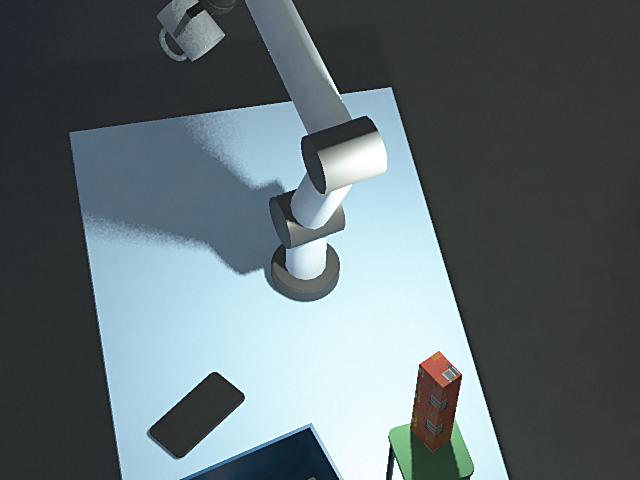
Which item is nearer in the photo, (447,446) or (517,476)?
(447,446)

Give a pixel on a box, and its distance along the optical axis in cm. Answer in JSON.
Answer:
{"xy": [435, 401], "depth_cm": 229.8}

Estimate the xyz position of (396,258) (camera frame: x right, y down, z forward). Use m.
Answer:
(0.136, 0.033, 2.951)

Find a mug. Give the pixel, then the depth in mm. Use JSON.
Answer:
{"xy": [193, 34], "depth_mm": 3050}

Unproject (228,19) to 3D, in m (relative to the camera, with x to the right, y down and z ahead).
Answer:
(-0.227, -0.547, 4.118)

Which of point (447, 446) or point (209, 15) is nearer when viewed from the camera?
point (447, 446)

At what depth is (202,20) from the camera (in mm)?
3056

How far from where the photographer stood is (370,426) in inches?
108.37

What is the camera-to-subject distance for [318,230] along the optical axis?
9.021 ft

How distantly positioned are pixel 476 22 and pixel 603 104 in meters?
0.391

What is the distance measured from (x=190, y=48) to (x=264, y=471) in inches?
33.14

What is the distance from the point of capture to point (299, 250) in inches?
110.59

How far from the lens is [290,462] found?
2678 mm

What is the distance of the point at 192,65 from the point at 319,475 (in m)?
1.606

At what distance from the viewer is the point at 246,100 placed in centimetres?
396.8

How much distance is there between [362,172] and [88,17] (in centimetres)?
183.5

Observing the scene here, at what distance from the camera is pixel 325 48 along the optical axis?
4071 millimetres

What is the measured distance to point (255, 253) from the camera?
2949 mm

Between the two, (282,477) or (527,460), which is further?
(527,460)
